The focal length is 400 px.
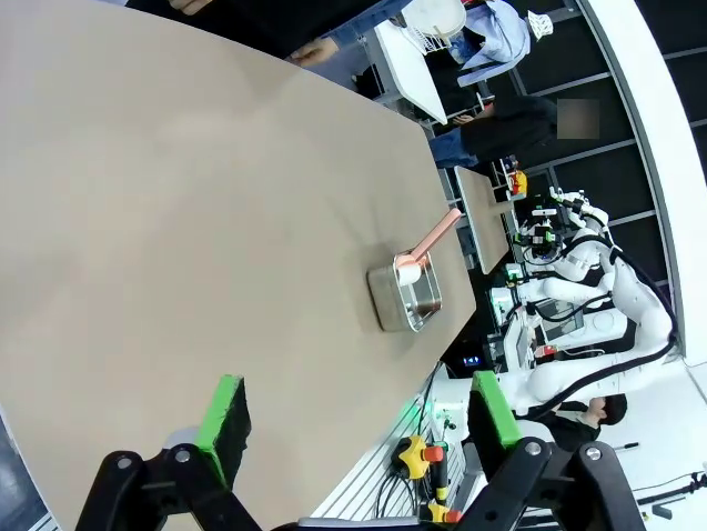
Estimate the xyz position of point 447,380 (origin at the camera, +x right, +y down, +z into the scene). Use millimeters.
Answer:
(275, 334, 1123)

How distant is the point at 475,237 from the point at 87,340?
2027mm

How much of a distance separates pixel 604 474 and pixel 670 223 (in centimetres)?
474.0

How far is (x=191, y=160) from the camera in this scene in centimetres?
38.0

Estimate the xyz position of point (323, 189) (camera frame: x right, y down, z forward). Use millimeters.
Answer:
(-44, -113, 592)

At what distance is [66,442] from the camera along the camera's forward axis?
8.22 inches

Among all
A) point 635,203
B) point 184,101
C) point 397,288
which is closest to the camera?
point 184,101

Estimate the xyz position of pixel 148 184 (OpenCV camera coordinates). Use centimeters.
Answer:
(-18.6, -7.3, 32.9)

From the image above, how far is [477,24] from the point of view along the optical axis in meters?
2.53

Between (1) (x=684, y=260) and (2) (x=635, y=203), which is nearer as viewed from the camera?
(1) (x=684, y=260)

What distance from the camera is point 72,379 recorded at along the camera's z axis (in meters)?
0.23

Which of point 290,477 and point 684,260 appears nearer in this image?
point 290,477

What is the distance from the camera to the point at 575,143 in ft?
13.49

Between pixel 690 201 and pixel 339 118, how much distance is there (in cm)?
446.6

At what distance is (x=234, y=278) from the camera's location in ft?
1.31

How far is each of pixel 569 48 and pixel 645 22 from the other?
1.05m

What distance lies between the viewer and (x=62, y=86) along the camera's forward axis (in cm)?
25.8

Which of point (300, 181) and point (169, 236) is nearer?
point (169, 236)

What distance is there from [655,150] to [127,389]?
15.687 feet

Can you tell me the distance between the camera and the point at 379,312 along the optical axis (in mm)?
630

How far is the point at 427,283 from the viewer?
0.76 metres

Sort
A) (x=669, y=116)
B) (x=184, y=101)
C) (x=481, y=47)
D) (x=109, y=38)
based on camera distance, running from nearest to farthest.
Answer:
1. (x=109, y=38)
2. (x=184, y=101)
3. (x=481, y=47)
4. (x=669, y=116)

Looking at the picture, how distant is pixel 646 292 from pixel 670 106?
153.60 inches
